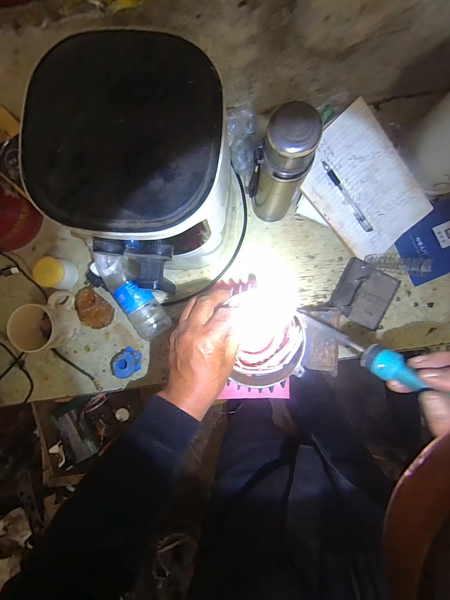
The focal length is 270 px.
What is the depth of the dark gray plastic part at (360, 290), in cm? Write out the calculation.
Edges: (376, 268), (349, 321)
Real size ~ 11.4 cm
Size in pixels = sqrt((376 - 349)**2 + (321 - 268)**2) = 59 px
Distance = focal length * real size / size in pixels = 270 * 11.4 / 59 = 52.2 cm
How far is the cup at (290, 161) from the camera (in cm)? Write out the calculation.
Edges: (308, 103), (258, 218)
Real size ~ 19.7 cm
Size in pixels = sqrt((308 - 258)**2 + (218 - 103)**2) = 125 px
Distance = focal length * real size / size in pixels = 270 * 19.7 / 125 = 42.6 cm
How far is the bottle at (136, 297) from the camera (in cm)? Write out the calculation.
Edges: (94, 251), (156, 337)
Real size ~ 20.3 cm
Size in pixels = sqrt((156 - 94)**2 + (337 - 251)**2) = 106 px
Distance = focal length * real size / size in pixels = 270 * 20.3 / 106 = 51.7 cm
